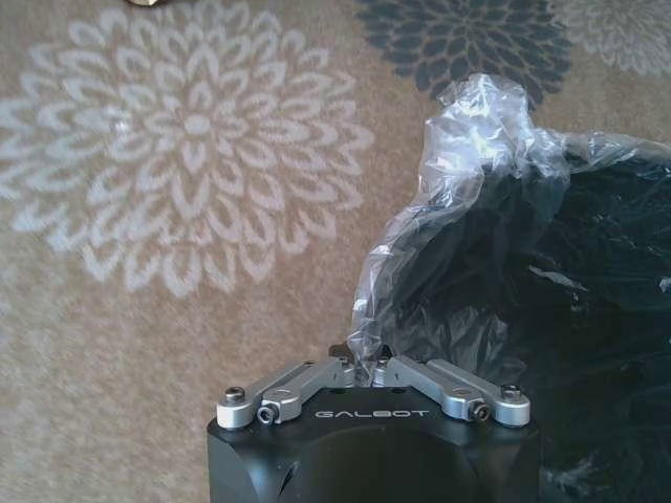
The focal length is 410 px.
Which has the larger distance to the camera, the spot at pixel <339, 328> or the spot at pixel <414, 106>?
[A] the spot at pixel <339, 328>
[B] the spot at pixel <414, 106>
B

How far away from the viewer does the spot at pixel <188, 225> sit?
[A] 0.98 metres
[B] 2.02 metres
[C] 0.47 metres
C

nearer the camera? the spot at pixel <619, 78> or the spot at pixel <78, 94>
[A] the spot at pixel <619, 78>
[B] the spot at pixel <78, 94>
B

